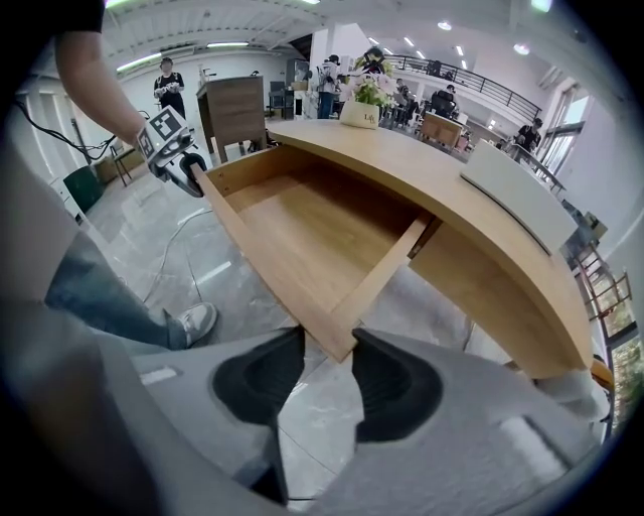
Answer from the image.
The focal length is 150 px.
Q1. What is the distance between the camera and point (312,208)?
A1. 26 centimetres

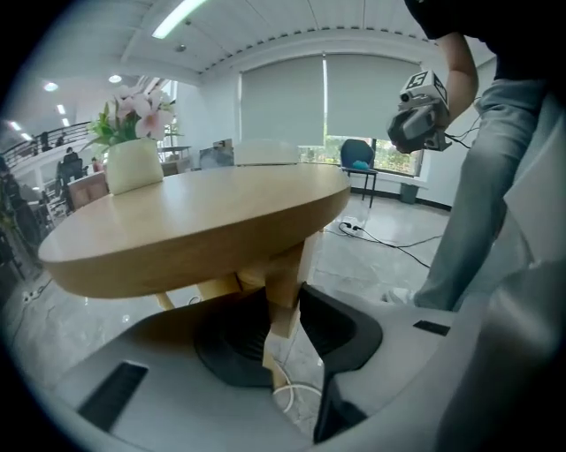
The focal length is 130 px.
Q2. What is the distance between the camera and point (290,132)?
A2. 225 centimetres

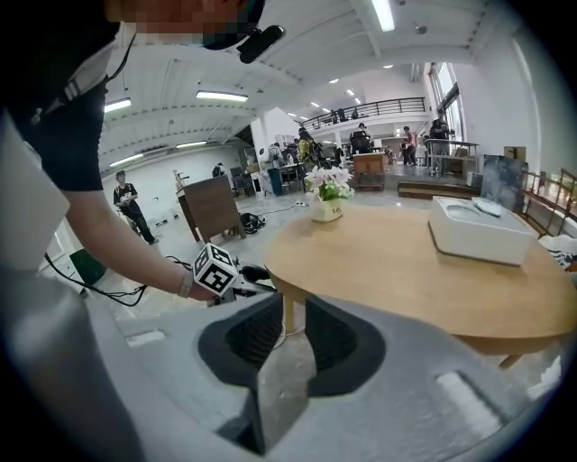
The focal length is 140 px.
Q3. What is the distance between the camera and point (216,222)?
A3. 135 centimetres

